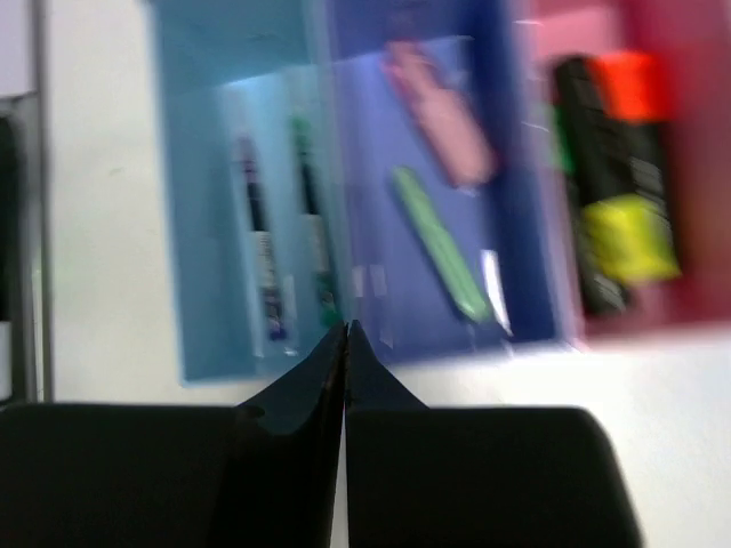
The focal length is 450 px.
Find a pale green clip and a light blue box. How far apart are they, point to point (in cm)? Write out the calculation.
Pale green clip: at (441, 247), depth ≈ 20.9 cm
Light blue box: at (187, 228), depth ≈ 19.2 cm
Difference across the image ≈ 11.2 cm
Depth difference = 20.9 - 19.2 = 1.7 cm
Total distance = √(difference across the image² + depth difference²) = √(11.2² + 1.7²) = 11.3 cm
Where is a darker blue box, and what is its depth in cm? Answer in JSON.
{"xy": [377, 137], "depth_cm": 23.7}
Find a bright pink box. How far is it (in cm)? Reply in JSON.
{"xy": [703, 171], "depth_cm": 18.0}
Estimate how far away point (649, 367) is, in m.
0.216
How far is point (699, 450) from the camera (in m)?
0.211
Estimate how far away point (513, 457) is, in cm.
3.2
